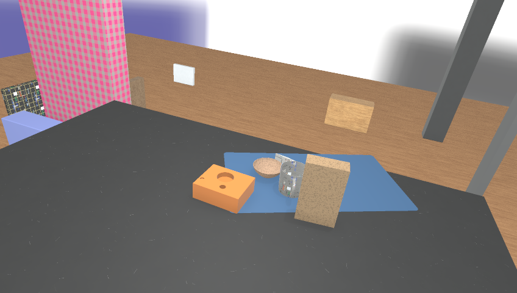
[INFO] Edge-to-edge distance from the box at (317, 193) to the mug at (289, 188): 1.7 centimeters
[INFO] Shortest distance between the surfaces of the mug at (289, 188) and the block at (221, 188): 8.2 centimeters
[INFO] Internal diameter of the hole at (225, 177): 5.4 centimeters
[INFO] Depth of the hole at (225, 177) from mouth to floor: 1.7 centimeters
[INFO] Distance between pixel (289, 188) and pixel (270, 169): 15.5 centimeters
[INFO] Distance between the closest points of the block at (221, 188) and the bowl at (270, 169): 5.7 centimeters
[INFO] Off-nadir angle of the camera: 61°
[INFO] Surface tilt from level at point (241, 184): 0°
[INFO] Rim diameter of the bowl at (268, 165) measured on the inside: 10.4 centimeters
